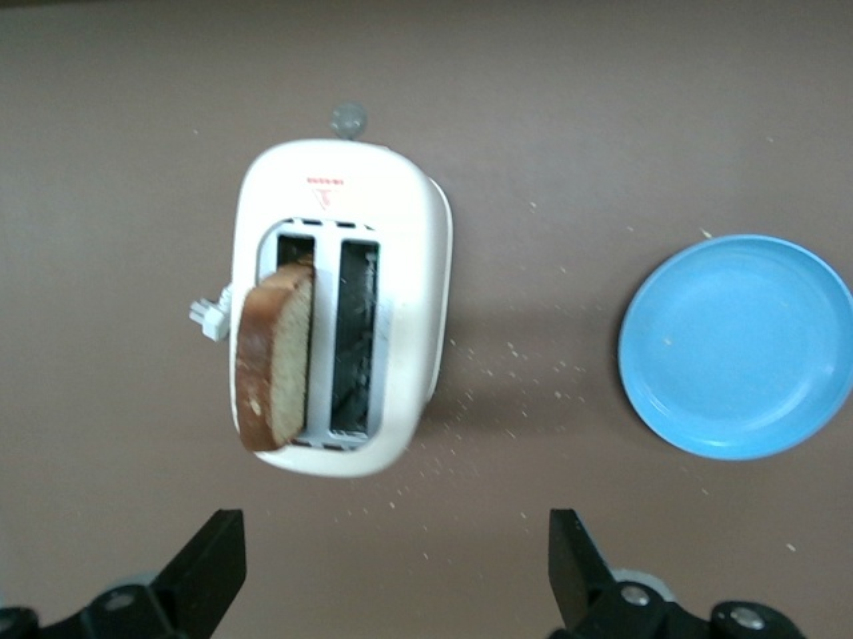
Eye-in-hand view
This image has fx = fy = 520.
To bring the tool in line with the slice, nudge it left.
In the gripper's forward direction, the gap from the tips to the slice measures 0.110 metres.
Going by the hand-eye camera, the hand must shift toward the slice up.
